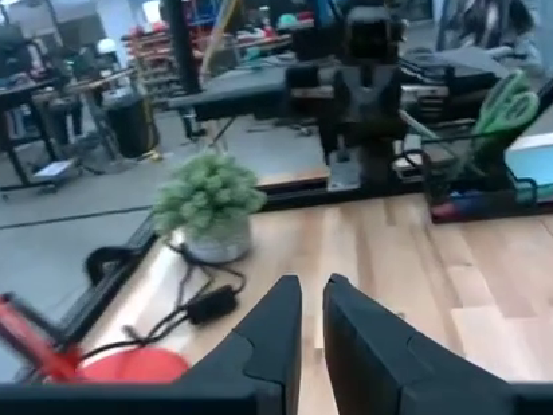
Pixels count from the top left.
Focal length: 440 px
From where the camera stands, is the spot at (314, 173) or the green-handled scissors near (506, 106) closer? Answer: green-handled scissors near (506, 106)
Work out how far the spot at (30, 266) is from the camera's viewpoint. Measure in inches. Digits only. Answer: 105
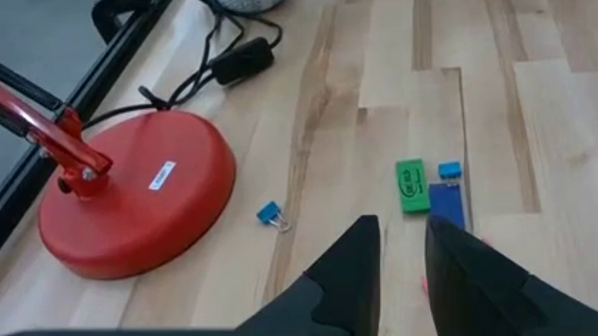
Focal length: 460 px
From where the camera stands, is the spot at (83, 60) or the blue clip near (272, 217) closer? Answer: blue clip near (272, 217)
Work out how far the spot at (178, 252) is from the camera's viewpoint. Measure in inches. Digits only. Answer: 13
